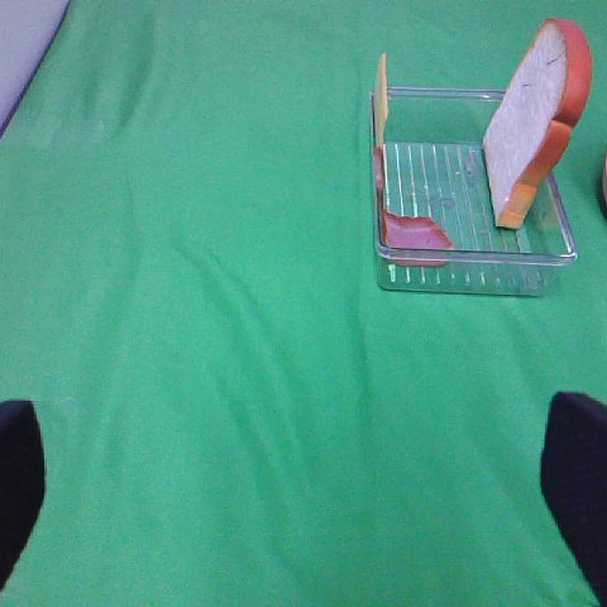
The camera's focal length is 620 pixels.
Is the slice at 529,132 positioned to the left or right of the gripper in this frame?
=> Right
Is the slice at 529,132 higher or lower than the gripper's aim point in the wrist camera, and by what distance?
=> 8 mm up
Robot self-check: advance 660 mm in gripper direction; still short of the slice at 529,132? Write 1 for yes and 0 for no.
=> 0
